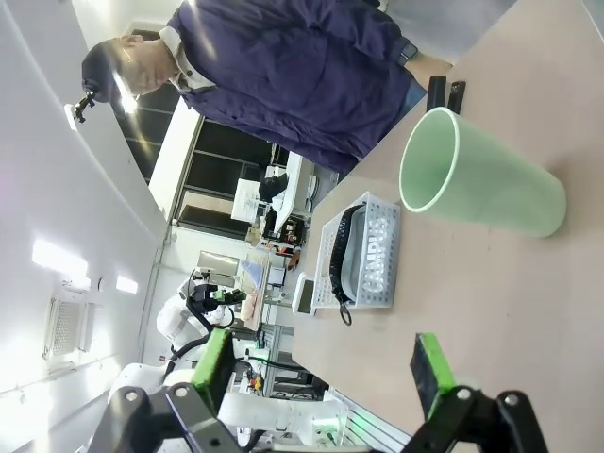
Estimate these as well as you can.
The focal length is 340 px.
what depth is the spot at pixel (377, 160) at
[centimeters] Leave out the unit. 80.7
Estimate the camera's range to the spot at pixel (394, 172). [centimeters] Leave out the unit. 69.9
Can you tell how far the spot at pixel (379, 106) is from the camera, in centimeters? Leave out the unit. 74.6
